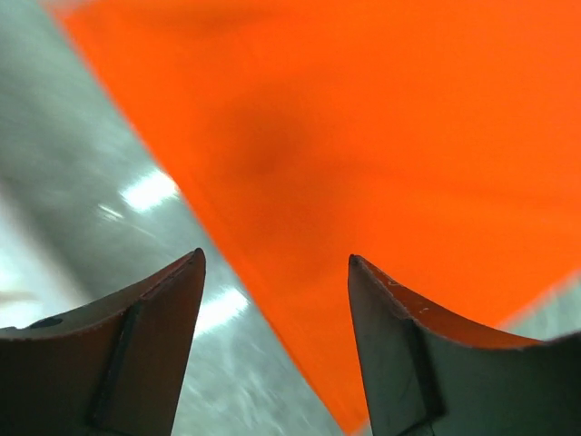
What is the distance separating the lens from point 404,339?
77 millimetres

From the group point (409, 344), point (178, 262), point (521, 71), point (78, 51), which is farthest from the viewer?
point (521, 71)

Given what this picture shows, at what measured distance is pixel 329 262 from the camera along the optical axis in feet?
1.06

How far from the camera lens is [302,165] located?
30.4 centimetres

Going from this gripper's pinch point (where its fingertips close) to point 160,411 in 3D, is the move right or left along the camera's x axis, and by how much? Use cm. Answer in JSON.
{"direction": "left", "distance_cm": 3.1}

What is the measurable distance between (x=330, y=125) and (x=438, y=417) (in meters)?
0.27

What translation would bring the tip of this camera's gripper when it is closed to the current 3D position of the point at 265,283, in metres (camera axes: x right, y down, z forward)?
(-0.015, 0.038, 0.165)

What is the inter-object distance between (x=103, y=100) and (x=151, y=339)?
0.24 metres

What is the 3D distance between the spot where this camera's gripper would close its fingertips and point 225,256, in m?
0.16

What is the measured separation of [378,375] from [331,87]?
253 millimetres

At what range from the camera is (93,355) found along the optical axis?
2.63 inches

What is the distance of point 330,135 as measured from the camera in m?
0.30

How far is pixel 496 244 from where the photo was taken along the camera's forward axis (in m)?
0.35

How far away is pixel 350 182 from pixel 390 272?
9.5cm

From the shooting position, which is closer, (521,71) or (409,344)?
(409,344)

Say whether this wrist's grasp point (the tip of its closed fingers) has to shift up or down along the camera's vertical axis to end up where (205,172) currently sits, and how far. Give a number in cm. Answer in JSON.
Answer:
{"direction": "up", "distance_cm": 5.7}

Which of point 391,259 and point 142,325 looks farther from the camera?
point 391,259

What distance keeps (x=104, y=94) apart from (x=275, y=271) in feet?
0.64

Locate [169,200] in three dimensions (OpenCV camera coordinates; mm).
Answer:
(-98, -16, 290)

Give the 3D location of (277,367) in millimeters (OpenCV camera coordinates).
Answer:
(-11, 137, 329)

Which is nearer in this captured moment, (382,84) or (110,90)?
(110,90)

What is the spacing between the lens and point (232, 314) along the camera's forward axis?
0.31 metres

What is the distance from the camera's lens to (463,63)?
31.5cm

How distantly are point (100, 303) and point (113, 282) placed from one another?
225 mm

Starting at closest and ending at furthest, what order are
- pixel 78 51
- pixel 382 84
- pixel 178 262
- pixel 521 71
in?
pixel 178 262, pixel 78 51, pixel 382 84, pixel 521 71

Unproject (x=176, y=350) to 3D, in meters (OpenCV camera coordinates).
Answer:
(-0.037, 0.042, 0.115)

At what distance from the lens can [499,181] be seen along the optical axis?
13.39 inches
